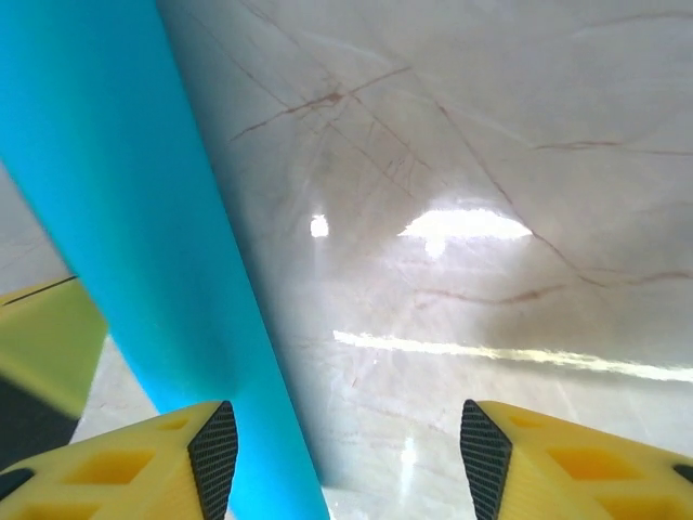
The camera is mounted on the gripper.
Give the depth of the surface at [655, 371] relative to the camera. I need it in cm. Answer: 8.5 cm
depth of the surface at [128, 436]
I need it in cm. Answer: 7.3 cm
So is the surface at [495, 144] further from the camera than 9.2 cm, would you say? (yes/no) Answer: no
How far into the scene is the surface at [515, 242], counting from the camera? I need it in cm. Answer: 7.9 cm
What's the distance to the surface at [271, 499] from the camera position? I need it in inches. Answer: 5.3 in
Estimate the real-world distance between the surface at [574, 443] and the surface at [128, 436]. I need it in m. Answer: 0.075 m
